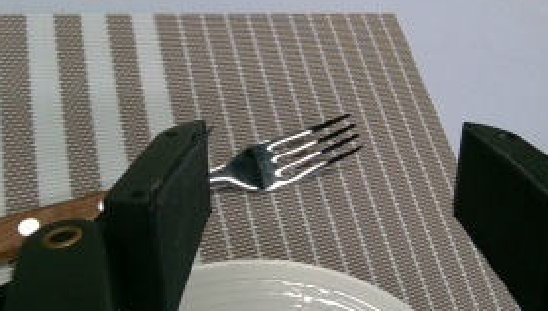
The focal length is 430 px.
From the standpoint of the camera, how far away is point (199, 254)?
17.9 cm

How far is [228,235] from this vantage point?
18.6cm

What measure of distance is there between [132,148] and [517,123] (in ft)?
0.763

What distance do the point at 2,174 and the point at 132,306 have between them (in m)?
0.123

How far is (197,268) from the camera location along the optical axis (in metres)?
0.144

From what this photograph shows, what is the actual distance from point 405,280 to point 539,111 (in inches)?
6.43

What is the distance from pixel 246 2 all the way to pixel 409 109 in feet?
0.363

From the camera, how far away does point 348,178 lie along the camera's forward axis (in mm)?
213

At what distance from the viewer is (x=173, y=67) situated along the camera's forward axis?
0.205m

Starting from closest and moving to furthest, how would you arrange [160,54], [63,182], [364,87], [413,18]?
[63,182]
[160,54]
[364,87]
[413,18]

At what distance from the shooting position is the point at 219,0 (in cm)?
22.8

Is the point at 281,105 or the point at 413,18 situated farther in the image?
the point at 413,18

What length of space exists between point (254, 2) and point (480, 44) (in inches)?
6.34

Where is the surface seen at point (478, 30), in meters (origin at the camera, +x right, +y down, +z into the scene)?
(0.144, -0.088, 0.287)

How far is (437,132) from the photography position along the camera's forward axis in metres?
0.241

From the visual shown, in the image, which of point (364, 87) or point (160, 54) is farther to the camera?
point (364, 87)

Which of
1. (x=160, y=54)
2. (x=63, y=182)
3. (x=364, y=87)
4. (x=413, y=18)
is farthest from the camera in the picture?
(x=413, y=18)

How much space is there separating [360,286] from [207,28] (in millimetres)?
145

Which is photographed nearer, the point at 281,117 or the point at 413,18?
the point at 281,117

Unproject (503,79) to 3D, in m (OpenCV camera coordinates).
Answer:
(0.155, -0.051, 0.276)

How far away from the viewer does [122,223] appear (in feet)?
0.234

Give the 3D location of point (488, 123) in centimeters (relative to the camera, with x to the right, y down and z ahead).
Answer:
(13.3, -2.0, 25.7)

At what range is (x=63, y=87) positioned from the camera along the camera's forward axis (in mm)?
186
